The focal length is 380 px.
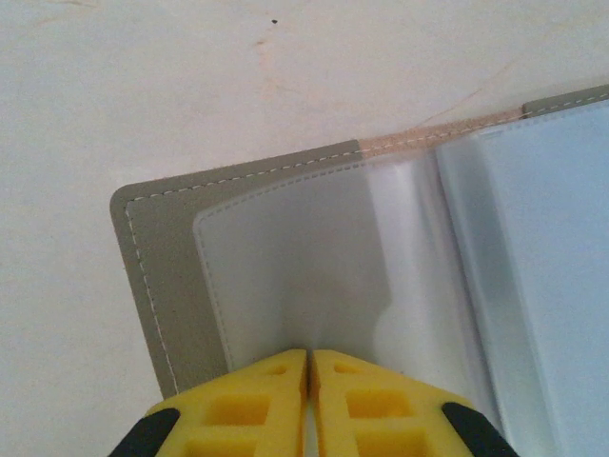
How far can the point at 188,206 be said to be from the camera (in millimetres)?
90

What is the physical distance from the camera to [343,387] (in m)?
0.07

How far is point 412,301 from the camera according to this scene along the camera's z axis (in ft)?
0.30

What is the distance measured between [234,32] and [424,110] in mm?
54

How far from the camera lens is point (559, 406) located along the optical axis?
8.9 centimetres

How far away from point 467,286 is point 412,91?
51 millimetres

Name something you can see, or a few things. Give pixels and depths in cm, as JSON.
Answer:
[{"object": "card holder", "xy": [163, 276], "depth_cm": 8.8}]

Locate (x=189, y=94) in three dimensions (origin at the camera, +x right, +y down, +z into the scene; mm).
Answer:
(-30, -35, 98)

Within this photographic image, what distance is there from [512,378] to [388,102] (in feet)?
0.25

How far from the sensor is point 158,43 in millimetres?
98

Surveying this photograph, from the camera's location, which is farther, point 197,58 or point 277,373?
point 197,58

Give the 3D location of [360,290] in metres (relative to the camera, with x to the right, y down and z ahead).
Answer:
(0.013, 0.015, 0.091)

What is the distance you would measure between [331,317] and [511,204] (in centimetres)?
5.0

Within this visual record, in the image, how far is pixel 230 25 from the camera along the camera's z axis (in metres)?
0.10

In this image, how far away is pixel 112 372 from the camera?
0.315 ft

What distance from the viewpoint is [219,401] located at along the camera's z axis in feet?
0.22
